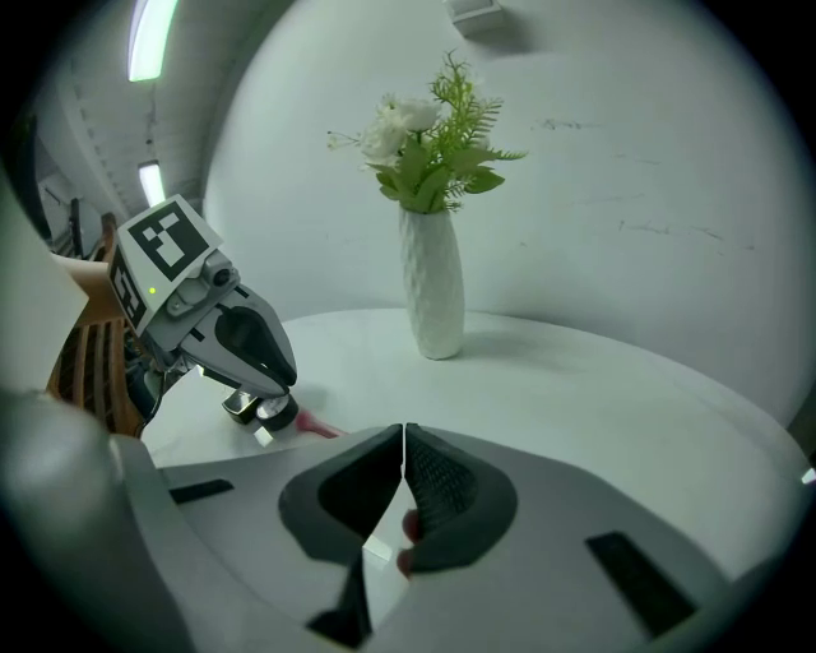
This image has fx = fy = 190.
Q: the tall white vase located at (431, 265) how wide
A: about 6.4 centimetres
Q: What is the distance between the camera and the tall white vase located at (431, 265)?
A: about 19.3 centimetres
